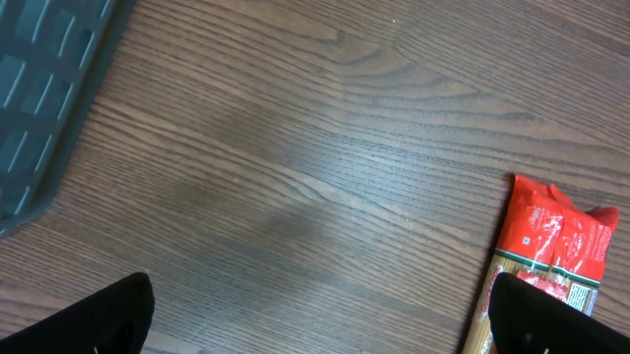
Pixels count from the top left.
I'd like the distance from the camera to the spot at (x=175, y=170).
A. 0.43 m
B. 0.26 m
B.

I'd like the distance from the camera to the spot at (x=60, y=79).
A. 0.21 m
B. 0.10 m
A.

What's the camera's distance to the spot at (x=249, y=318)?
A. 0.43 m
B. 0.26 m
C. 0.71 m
B.

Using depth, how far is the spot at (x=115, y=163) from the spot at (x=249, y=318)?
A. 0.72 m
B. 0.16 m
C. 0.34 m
B.

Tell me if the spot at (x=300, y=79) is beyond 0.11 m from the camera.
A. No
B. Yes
B.

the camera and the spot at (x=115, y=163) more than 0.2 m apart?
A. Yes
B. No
A.

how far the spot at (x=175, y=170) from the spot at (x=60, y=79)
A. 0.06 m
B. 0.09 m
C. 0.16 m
B.

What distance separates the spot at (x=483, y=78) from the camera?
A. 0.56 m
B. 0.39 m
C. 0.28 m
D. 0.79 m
C.

